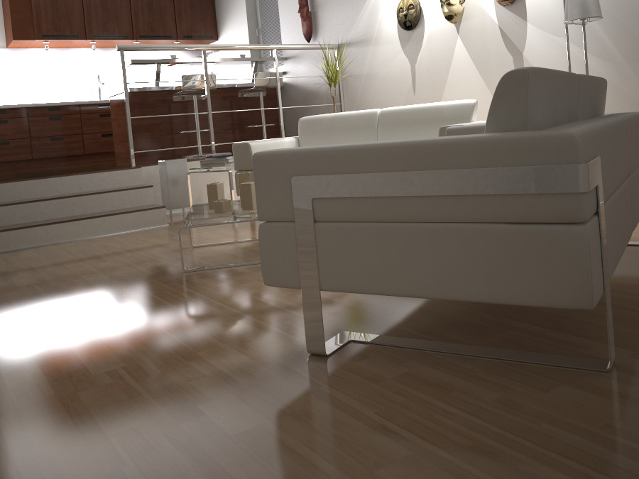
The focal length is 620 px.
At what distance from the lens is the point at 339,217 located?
5.45ft

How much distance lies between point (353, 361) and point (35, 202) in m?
3.50

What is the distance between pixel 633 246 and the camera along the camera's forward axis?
2.73 meters

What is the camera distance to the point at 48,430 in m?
1.48

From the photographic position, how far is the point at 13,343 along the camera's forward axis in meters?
2.15

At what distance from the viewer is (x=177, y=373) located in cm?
176

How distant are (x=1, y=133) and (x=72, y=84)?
4.42 feet

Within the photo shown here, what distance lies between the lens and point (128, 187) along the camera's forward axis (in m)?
4.86

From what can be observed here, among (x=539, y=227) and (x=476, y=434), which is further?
(x=539, y=227)

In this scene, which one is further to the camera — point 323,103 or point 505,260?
point 323,103

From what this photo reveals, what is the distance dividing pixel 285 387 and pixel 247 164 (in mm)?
3024

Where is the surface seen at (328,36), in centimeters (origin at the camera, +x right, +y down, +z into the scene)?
(10, -217, 646)

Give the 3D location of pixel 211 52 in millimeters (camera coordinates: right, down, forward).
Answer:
(-1596, -2733, 8858)

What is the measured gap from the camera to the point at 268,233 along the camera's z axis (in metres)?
1.79

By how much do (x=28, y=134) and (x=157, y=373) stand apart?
6719mm

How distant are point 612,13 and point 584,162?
314 cm

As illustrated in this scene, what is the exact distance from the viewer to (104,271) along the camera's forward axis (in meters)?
3.22

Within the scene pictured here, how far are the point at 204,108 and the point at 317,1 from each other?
1742 millimetres

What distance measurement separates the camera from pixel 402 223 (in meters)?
1.57

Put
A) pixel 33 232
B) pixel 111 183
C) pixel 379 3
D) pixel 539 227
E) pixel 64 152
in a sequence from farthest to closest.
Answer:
pixel 64 152
pixel 379 3
pixel 111 183
pixel 33 232
pixel 539 227

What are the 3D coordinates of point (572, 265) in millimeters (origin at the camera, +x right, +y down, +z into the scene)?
(548, 53, 1373)

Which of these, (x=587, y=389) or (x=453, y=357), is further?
(x=453, y=357)

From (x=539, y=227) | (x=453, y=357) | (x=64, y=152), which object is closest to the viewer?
(x=539, y=227)
